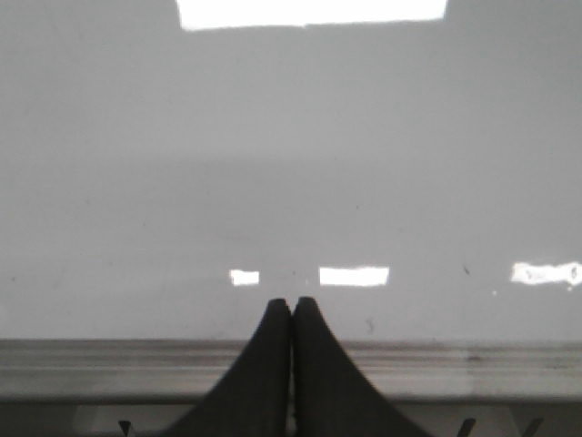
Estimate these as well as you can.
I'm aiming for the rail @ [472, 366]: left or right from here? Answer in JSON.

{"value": "right"}

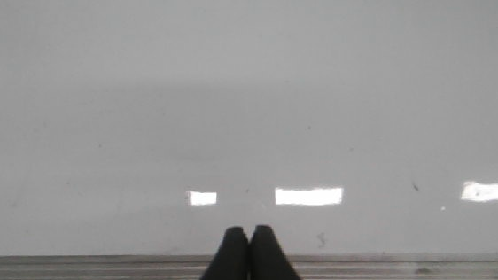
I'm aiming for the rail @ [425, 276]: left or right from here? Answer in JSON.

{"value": "right"}

